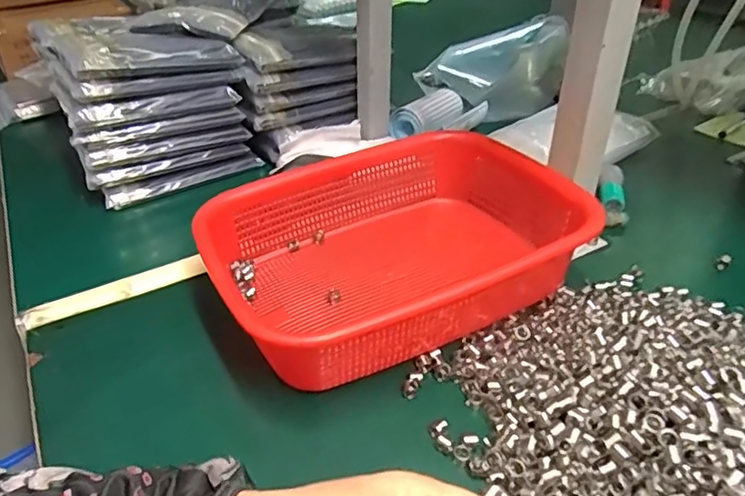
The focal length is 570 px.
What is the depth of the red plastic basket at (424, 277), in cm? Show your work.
Endpoints: (227, 309), (585, 189)
True size ≈ 30.5 cm
Apparent size = √((585 − 227)² + (309 − 189)²) = 378 px
Depth = focal length × true size / apparent size = 570 × 30.5 / 378 = 46.0 cm
